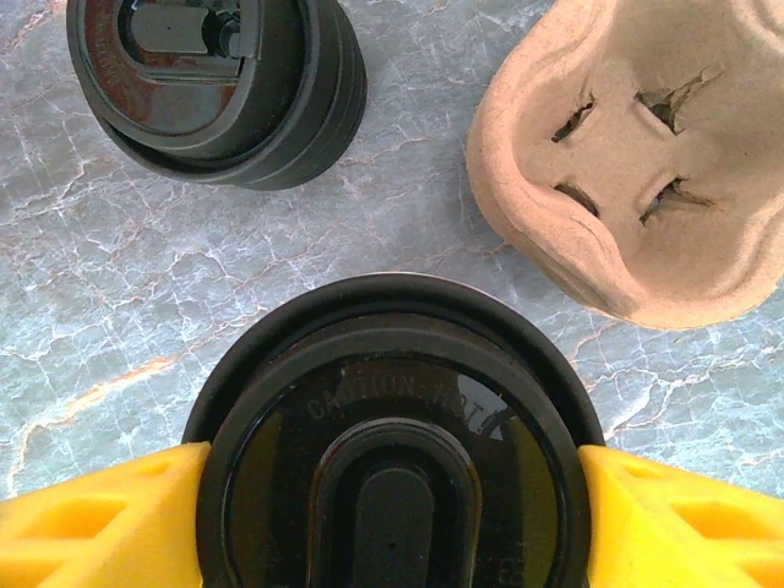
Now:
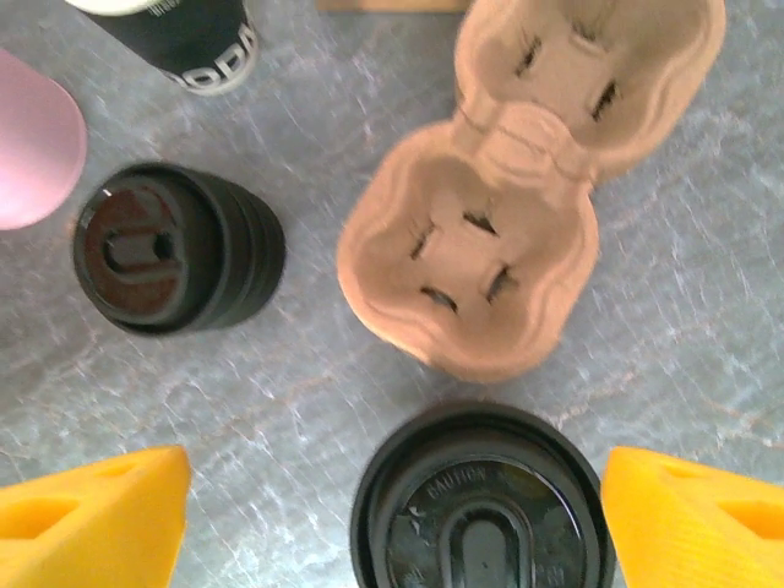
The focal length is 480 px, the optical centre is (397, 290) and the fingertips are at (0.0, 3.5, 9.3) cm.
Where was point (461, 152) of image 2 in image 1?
out of view
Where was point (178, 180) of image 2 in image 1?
out of view
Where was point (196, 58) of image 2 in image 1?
out of view
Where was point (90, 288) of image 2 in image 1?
[89, 77]
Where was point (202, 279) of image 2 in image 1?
[268, 99]
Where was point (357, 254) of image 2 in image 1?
[516, 106]
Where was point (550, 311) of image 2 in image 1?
[776, 249]
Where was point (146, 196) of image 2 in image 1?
out of view
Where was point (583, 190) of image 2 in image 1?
out of view
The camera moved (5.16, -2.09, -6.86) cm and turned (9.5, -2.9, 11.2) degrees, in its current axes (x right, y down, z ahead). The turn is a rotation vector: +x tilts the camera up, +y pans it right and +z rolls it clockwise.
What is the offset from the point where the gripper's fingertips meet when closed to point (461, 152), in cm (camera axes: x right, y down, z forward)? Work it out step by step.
Same point in image 1: out of view, so can't triangulate
Estimated depth ~ 22.3 cm
Right of the camera = (x - centre x) * depth / focal length = (461 - 397) * 22.3 / 480 = 3.0 cm
Down from the camera = (y - centre y) * depth / focal length = (152 - 290) * 22.3 / 480 = -6.4 cm
From the fingertips = (right, down, depth) - fingertips = (3.0, -6.4, 22.3) - (0.0, 3.5, 9.3) = (3.0, -9.9, 13.0) cm
Between the fingers? no
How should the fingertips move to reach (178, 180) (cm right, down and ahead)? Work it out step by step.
Same point in image 1: out of view, so can't triangulate
Estimated depth ~ 23.1 cm
Right of the camera = (x - centre x) * depth / focal length = (178 - 397) * 23.1 / 480 = -10.5 cm
Down from the camera = (y - centre y) * depth / focal length = (180 - 290) * 23.1 / 480 = -5.3 cm
From the fingertips = (right, down, depth) - fingertips = (-10.5, -5.3, 23.1) - (0.0, 3.5, 9.3) = (-10.5, -8.8, 13.8) cm
Between the fingers? no
